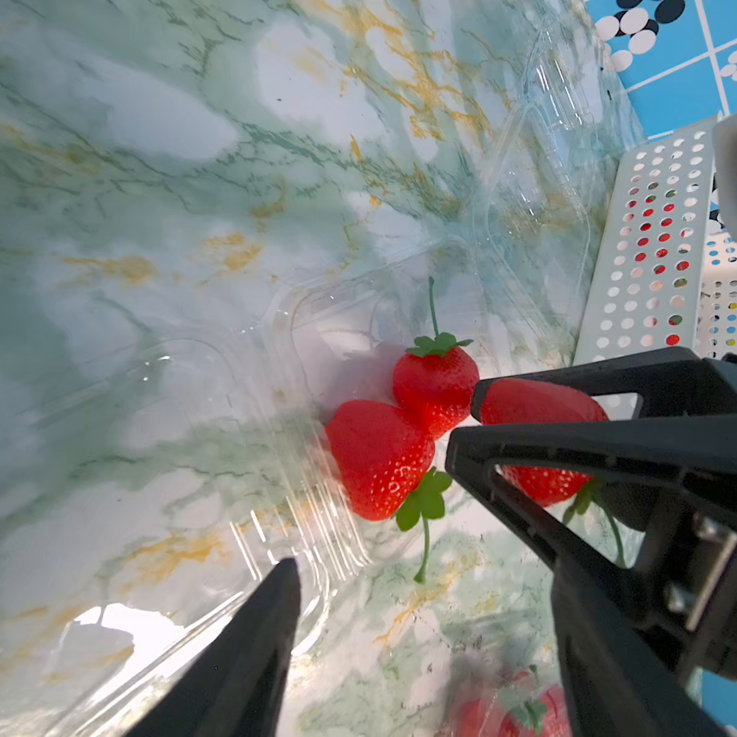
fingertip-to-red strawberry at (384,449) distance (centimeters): 6.1
